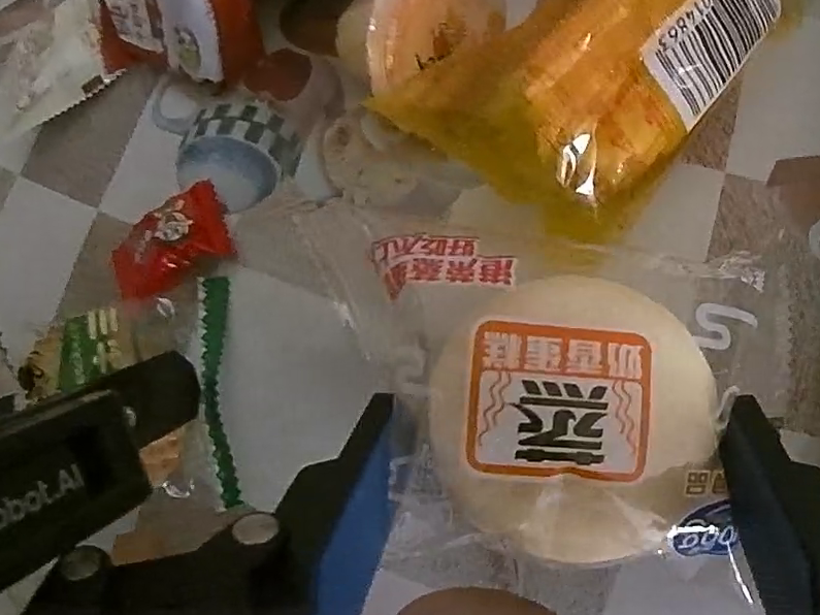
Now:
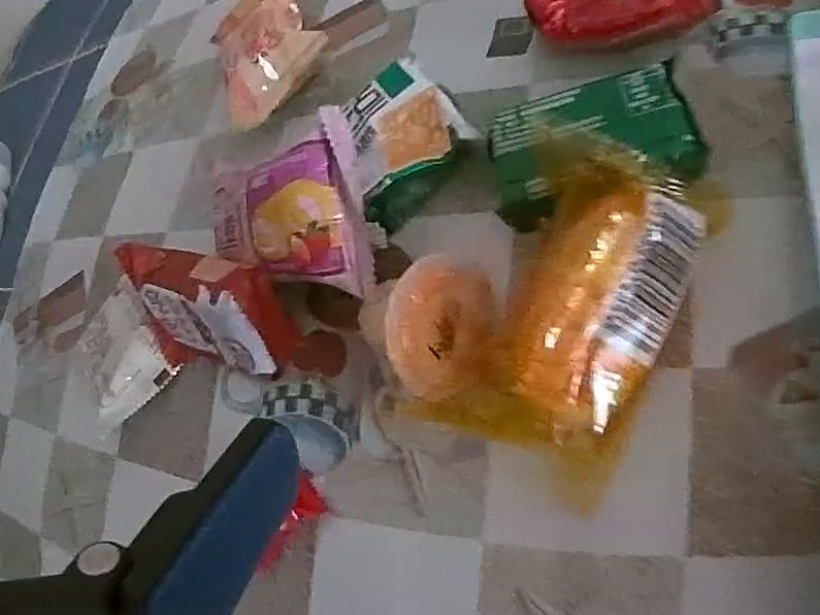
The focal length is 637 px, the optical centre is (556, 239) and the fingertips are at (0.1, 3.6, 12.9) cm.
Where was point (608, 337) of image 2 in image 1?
[654, 67]
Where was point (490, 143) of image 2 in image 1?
out of view
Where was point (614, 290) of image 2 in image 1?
[674, 13]
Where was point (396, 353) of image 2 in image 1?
[376, 49]
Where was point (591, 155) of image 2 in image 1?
out of view
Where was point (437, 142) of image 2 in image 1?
out of view
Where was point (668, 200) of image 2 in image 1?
out of view
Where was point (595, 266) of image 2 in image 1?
out of view
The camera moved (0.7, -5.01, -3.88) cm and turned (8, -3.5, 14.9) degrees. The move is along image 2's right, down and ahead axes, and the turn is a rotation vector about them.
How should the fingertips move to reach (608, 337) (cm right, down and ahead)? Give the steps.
Match in image 1: (654, 67)
Lens distortion: small
Without the rotation = (654, 67) rotated by (-8, 3.5, -14.9) degrees = (655, 134)
Parallax in y = 134 - 337 = -203 px
Pixels from centre = 134 - 239 = -105 px
Depth = (focal length * move down - pixels from centre * move ahead) / parallax = (637 * (-5.01) - (-105) * (-3.88)) / (-203) = (-3191.37 - 407.4) / (-203) = -3598.77 / (-203) = 17.7 cm
Right of the camera = (x - centre x) * depth / focal length = (608 - 556) * 17.7 / 637 = 1.4 cm
Down from the camera = (y - centre y) * depth / focal length = (337 - 239) * 17.7 / 637 = 2.7 cm
From the fingertips = (right, down, depth) - fingertips = (1.4, 2.7, 17.7) - (0.1, 3.6, 12.9) = (1.3, -0.9, 4.8) cm
Between the fingers? no
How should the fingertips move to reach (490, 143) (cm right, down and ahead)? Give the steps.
Match in image 1: out of view, so can't triangulate
Estimated depth: about 23.1 cm
Right of the camera = (x - centre x) * depth / focal length = (490 - 556) * 23.1 / 637 = -2.4 cm
Down from the camera = (y - centre y) * depth / focal length = (143 - 239) * 23.1 / 637 = -3.5 cm
From the fingertips = (right, down, depth) - fingertips = (-2.4, -3.5, 23.1) - (0.1, 3.6, 12.9) = (-2.5, -7.1, 10.2) cm
Between the fingers? no
